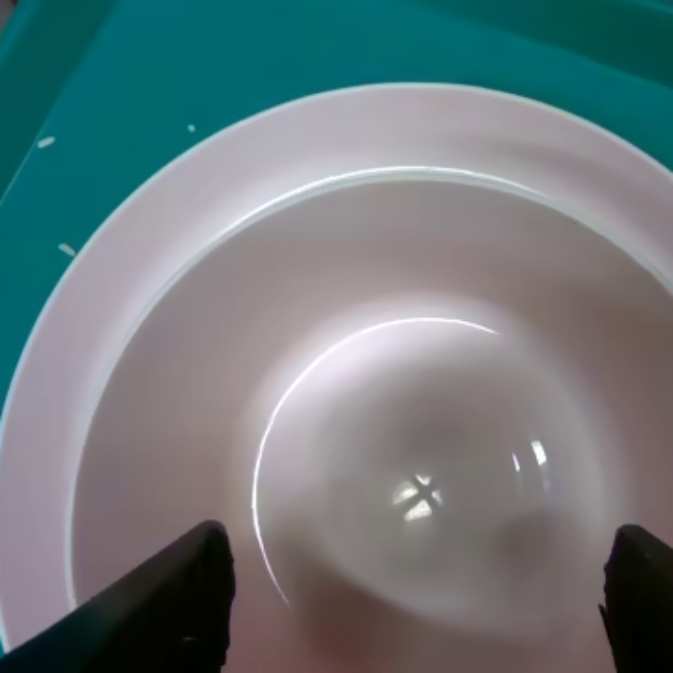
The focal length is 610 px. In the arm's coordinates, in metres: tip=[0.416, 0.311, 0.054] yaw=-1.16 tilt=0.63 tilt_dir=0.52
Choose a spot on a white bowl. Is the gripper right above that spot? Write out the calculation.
White bowl: at (412, 348)
Spot straight below the gripper: (434, 521)
Offset right in the picture ≈ -0.006 m
Offset up in the picture ≈ 0.042 m
Picture right, in the arm's axes = (cos(yaw), sin(yaw)) = (cos(-1.16), sin(-1.16)) = (0.399, -0.917)
Picture up, in the arm's axes = (-sin(yaw), cos(yaw)) = (0.917, 0.399)
Move = offset right × picture right + offset up × picture up = -0.006 × (0.399, -0.917) + 0.042 × (0.917, 0.399) = (0.036, 0.022) m
Goal = tip + move = (0.416, 0.311) + (0.036, 0.022) = (0.452, 0.333) m
Length of the move = √(0.036² + 0.022²) = 0.042 m
Lined up (within 0.02 m)? 0.042 ≥ 0.02, so no
